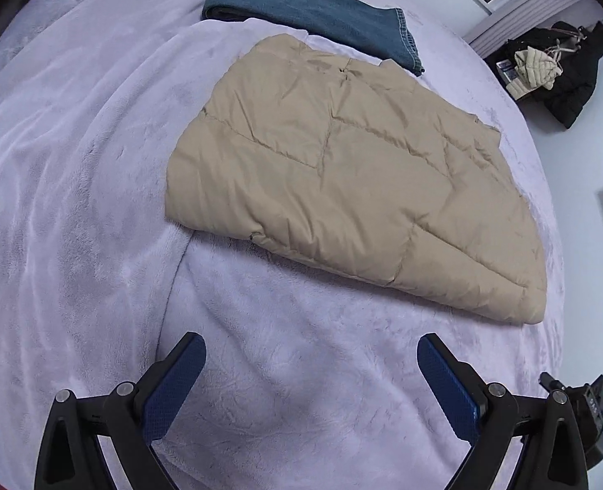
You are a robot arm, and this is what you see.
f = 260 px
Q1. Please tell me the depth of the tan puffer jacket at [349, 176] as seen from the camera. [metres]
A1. 0.209m

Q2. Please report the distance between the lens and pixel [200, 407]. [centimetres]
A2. 15.8cm

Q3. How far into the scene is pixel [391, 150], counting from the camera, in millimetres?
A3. 238mm

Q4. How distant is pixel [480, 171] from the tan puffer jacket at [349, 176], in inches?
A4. 8.8in

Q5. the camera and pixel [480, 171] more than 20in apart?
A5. no

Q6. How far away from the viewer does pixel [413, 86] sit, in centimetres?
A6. 27.4cm

